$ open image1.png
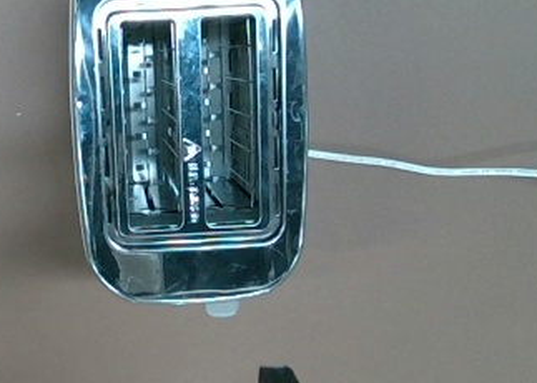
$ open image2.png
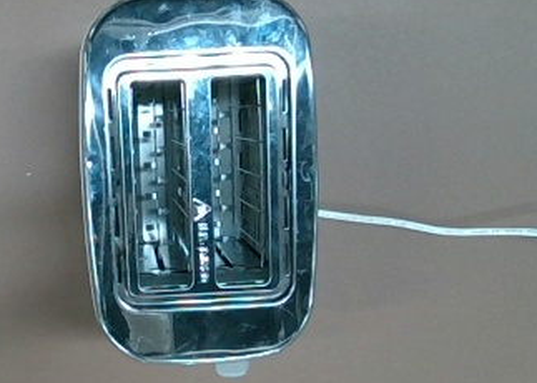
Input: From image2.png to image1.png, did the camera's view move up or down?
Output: Down.
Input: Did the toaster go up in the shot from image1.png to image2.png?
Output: No.
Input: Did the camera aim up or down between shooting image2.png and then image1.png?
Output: Down.
